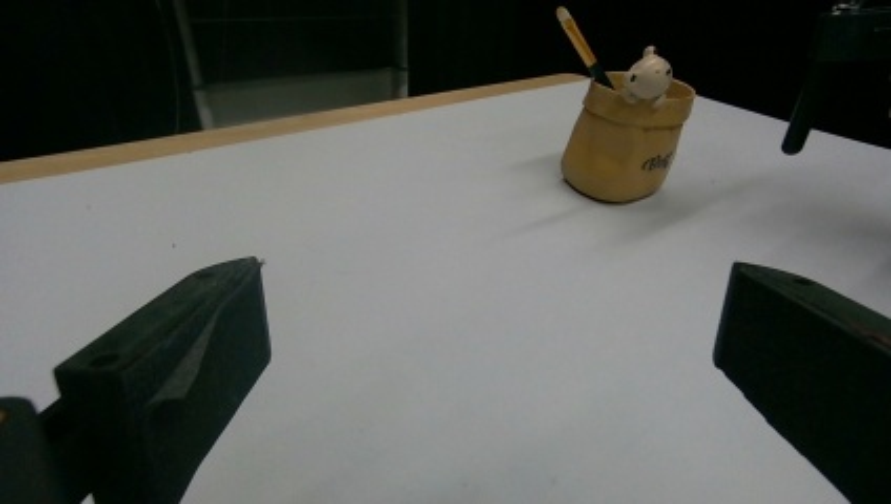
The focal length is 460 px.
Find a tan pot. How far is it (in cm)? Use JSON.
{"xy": [620, 152], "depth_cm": 31.5}
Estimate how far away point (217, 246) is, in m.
0.267
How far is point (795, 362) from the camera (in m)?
0.073
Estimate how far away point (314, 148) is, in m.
0.392
